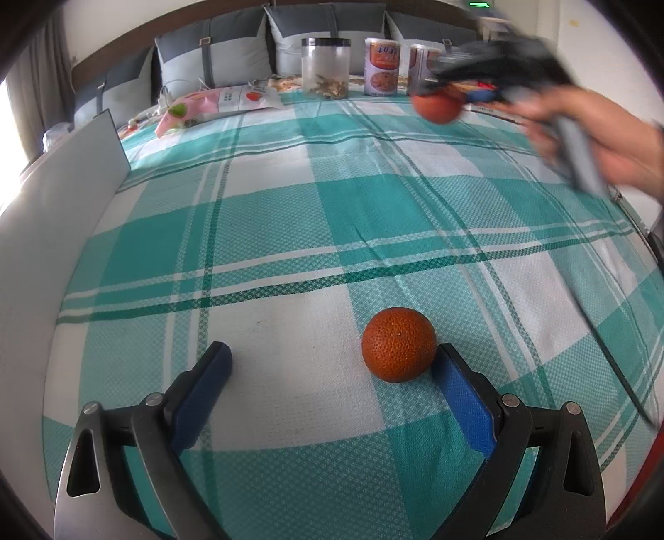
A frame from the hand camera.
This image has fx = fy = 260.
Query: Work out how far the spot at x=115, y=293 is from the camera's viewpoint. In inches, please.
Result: 5.1 inches
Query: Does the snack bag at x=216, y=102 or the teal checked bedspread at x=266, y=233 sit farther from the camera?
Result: the snack bag
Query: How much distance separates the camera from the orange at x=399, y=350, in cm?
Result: 9.0 centimeters
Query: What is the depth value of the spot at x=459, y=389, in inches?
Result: 3.1 inches
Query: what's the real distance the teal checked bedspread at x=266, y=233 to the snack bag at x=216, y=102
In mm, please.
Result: 305 millimeters
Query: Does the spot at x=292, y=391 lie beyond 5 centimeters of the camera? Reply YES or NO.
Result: YES
